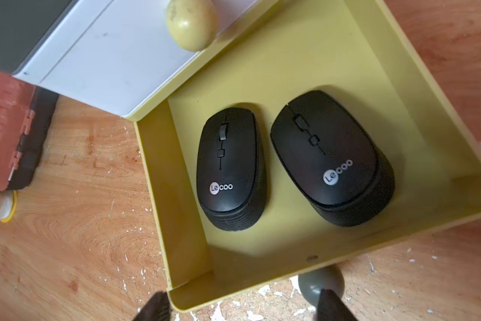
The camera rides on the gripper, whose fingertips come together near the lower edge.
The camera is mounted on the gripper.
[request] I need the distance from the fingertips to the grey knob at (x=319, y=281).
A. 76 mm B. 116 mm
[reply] A.
